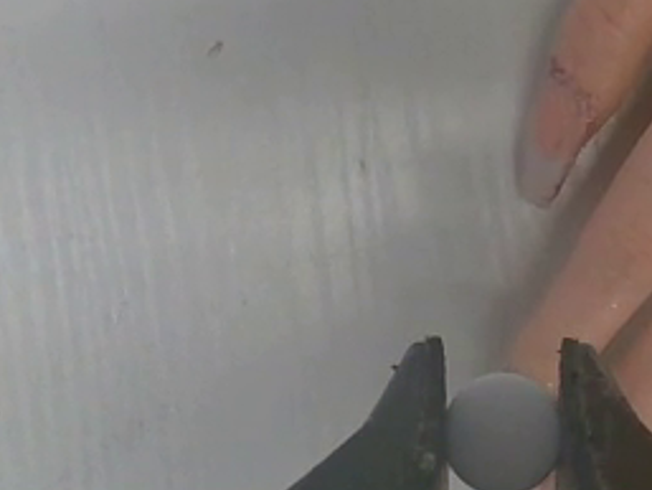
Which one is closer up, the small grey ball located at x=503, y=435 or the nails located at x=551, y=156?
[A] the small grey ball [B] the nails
[A]
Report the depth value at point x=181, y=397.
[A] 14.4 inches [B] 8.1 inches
[B]
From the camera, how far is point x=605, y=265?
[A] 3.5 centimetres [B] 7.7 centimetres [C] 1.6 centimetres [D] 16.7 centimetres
[D]
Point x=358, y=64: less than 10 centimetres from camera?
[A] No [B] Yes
[A]
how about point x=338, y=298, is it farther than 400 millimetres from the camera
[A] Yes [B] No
[B]
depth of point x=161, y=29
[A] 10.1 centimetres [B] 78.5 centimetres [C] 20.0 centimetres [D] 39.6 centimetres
[C]
